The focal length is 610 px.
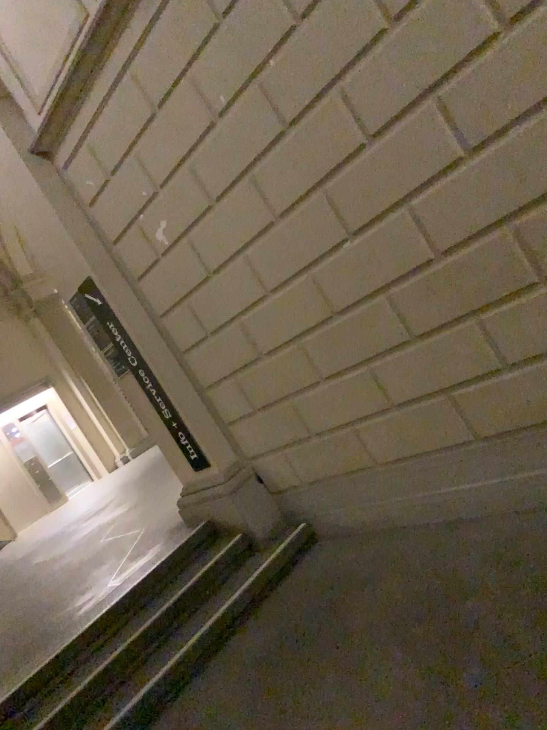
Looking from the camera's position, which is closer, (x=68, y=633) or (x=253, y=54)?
(x=253, y=54)

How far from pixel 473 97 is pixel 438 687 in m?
2.04

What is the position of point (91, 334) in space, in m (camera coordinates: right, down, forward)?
(-1.27, -0.17, 4.26)

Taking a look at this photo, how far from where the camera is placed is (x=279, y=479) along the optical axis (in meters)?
3.89

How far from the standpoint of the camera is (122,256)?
12.9ft

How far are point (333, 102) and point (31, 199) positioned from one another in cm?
248

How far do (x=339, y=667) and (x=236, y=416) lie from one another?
1.76 m

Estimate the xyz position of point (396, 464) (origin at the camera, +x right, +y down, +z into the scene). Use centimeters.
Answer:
(66, 57, 321)

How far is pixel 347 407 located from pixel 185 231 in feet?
4.44

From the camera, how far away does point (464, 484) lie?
117 inches

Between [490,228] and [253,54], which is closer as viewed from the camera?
[490,228]

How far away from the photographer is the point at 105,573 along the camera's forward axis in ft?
15.0

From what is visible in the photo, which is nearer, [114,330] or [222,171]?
[222,171]

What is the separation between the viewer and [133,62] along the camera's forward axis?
3146mm

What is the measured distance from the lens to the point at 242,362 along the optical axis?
3631 millimetres

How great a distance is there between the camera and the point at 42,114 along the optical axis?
3756 mm

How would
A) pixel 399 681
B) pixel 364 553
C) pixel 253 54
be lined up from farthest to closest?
pixel 364 553, pixel 253 54, pixel 399 681

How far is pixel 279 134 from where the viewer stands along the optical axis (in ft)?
9.07

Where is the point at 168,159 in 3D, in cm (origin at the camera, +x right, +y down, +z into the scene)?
(-56, -107, 329)

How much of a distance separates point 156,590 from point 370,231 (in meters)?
2.57

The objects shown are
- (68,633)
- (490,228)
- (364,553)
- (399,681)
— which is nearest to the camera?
(399,681)

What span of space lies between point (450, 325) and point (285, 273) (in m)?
0.90

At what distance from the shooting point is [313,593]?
3.21 meters
